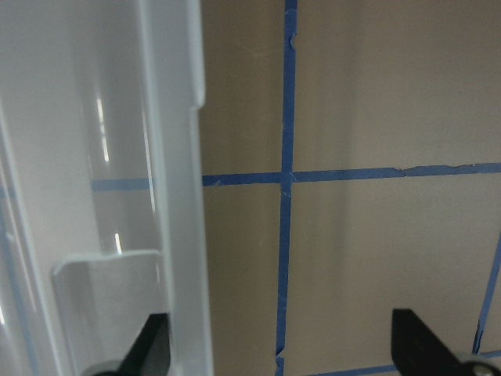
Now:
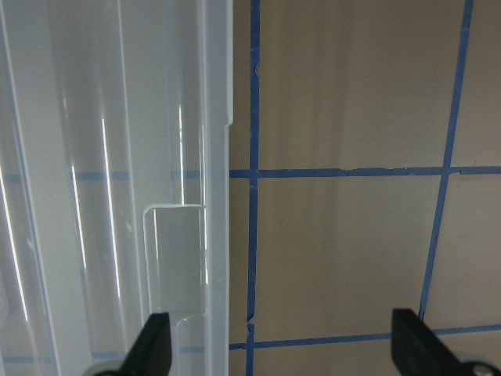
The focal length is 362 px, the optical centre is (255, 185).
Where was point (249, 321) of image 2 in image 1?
[278, 355]
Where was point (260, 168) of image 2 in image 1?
[294, 169]
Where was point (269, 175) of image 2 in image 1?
[306, 178]
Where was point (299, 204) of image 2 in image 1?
[342, 213]
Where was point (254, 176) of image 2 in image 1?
[286, 180]
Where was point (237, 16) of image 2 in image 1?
out of view
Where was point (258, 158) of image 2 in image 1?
[293, 157]
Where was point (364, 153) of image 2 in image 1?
[425, 147]
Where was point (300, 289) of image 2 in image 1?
[341, 315]
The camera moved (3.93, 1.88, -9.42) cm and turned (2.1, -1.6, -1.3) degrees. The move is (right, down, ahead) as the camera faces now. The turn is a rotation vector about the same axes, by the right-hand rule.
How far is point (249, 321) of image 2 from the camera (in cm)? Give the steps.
Same point in image 1: (278, 355)
Lens distortion: small
Without the rotation = (278, 355) rotated by (-2.1, 1.6, 1.3) degrees = (285, 372)
Shift in y = 372 - 321 = 51 px
Pixels from centre = 372 - 185 = 187 px
Depth = (focal length * move down - pixels from centre * move ahead) / shift = (362 * 1.88 - 187 * (-9.42)) / 51 = (680.56 - (-1761.54)) / 51 = 2442.1 / 51 = 47.9 cm
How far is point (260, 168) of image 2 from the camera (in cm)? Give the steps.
Same point in image 1: (294, 169)
Lens distortion: small
Without the rotation = (294, 169) rotated by (-2.1, 1.6, 1.3) degrees = (304, 183)
Shift in x = 304 - 260 = 44 px
Pixels from centre = 304 - 255 = 49 px
Depth = (focal length * move right - pixels from centre * move ahead) / shift = (362 * 3.93 - 49 * (-9.42)) / 44 = (1422.66 - (-461.58)) / 44 = 1884.24 / 44 = 42.8 cm
